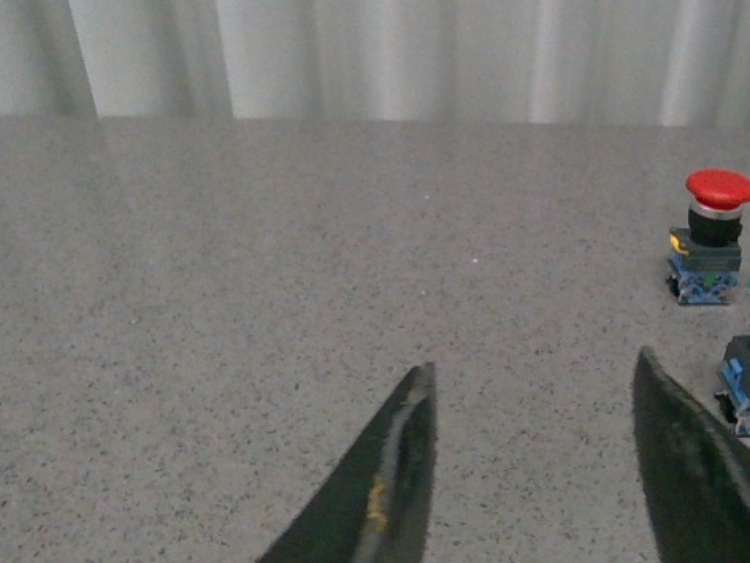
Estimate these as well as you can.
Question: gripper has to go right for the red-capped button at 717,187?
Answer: Yes.

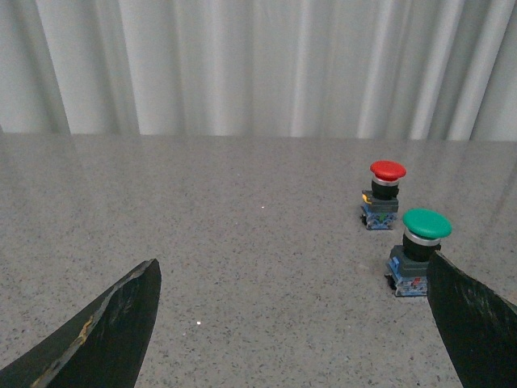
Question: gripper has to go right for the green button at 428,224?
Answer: Yes.

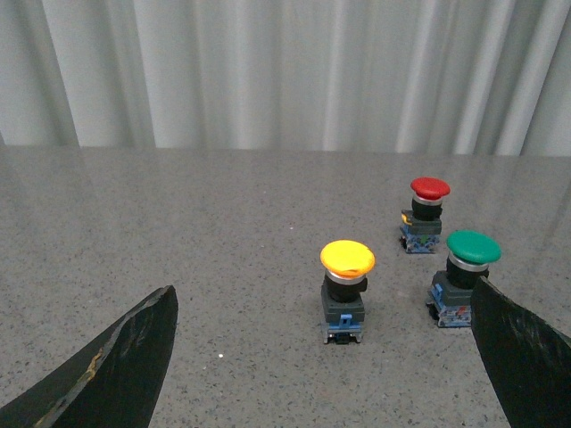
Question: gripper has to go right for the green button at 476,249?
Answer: Yes.

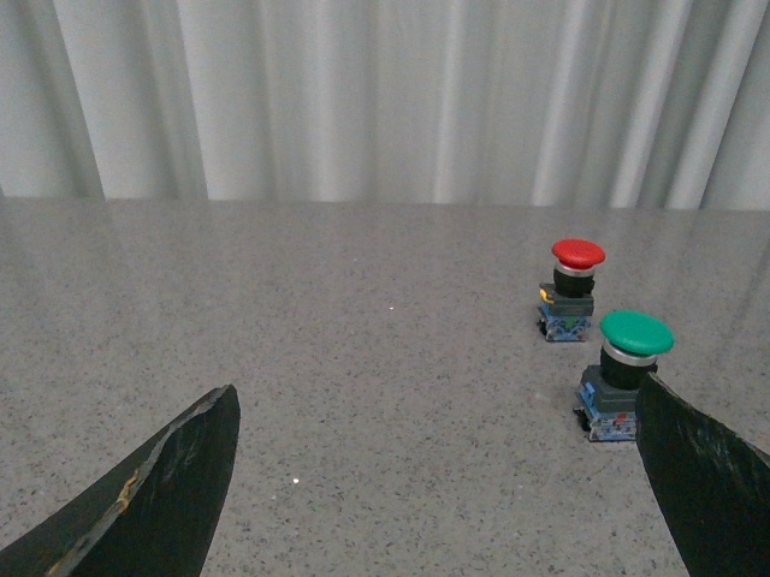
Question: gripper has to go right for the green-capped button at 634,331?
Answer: Yes.

